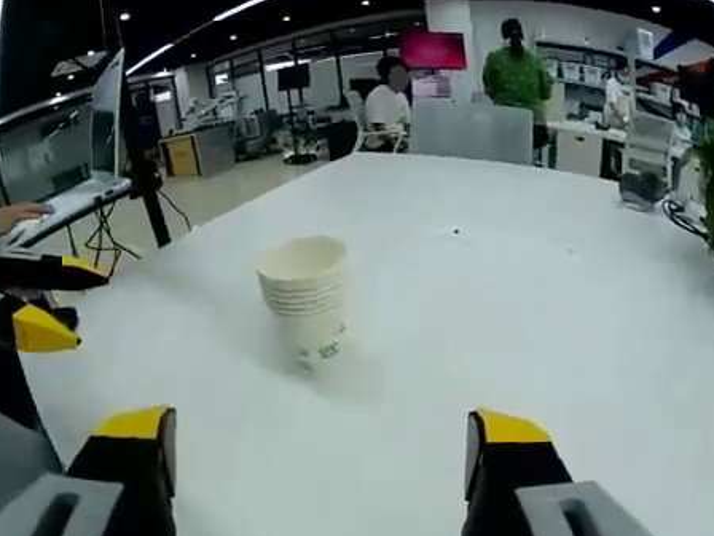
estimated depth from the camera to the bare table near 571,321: 13 in
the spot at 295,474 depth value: 8 in
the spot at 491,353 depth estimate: 12 in
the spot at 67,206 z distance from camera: 17 in
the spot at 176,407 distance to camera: 10 in
